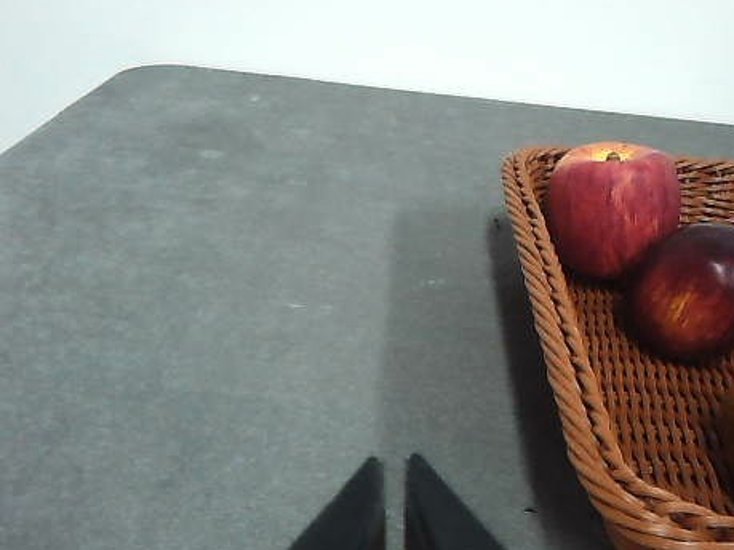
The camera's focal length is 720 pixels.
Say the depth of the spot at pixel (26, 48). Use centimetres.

71.8 cm

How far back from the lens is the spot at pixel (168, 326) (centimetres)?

35.7 cm

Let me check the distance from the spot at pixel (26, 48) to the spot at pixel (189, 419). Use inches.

22.0 in

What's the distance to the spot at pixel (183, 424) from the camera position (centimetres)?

29.8 cm

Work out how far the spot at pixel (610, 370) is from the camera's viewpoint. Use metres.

0.333 m

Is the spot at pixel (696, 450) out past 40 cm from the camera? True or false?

False

